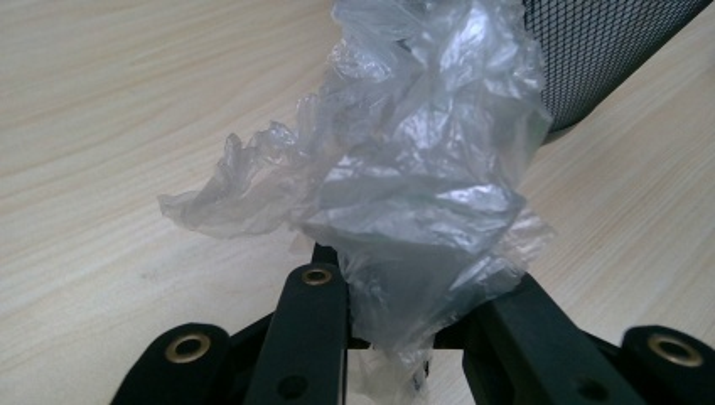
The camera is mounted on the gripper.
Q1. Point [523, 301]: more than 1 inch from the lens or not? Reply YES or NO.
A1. YES

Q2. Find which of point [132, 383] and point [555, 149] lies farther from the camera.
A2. Point [555, 149] is the farther one.

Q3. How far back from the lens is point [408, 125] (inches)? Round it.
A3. Its depth is about 3 inches.

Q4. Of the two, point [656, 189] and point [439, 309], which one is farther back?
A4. The farther one is point [656, 189].

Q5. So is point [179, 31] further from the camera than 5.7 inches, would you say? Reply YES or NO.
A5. YES

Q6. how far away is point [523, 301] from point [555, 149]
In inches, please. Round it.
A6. Looks like 9 inches.

